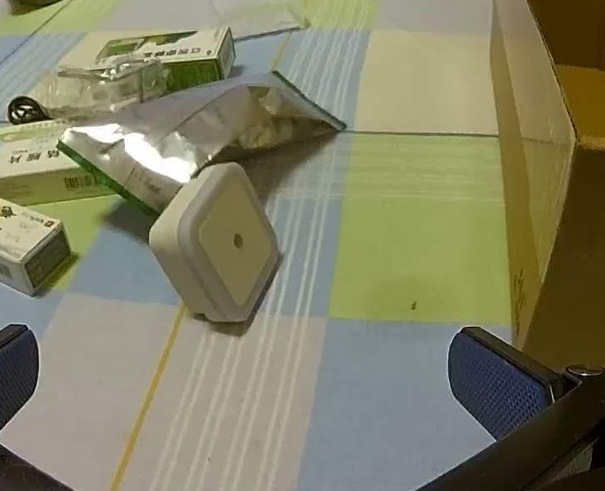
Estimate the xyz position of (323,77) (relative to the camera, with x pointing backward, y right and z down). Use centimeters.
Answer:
(-50.3, 1.9, -13.7)

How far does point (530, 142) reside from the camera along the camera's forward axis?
0.279m

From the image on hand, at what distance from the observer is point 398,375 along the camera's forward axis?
0.947ft

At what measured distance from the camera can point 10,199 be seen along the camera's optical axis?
39.0 cm

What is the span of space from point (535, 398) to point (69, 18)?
26.29 inches

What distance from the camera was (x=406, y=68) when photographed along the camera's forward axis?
50.8 centimetres

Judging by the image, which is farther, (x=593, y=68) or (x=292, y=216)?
(x=593, y=68)

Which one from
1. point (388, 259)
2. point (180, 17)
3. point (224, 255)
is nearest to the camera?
point (224, 255)

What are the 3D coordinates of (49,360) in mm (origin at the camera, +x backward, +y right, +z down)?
(-299, -127, 61)

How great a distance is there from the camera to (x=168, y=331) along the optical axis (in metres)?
0.314

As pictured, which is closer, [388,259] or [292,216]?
[388,259]

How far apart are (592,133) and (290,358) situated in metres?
0.288

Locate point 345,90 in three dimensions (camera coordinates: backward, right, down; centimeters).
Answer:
(-48.6, 3.5, -12.1)

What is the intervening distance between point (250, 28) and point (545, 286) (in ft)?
1.435

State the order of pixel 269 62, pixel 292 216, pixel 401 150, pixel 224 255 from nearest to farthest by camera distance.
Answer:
pixel 224 255
pixel 292 216
pixel 401 150
pixel 269 62

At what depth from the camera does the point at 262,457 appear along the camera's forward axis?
0.854 feet

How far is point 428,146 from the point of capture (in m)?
0.425

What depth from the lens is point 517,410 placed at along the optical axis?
109 mm

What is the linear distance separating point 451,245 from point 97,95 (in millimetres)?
262

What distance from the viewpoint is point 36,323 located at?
318 mm

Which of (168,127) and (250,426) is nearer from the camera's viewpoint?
(250,426)

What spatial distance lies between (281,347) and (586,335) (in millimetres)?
144

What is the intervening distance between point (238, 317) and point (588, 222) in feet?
0.560
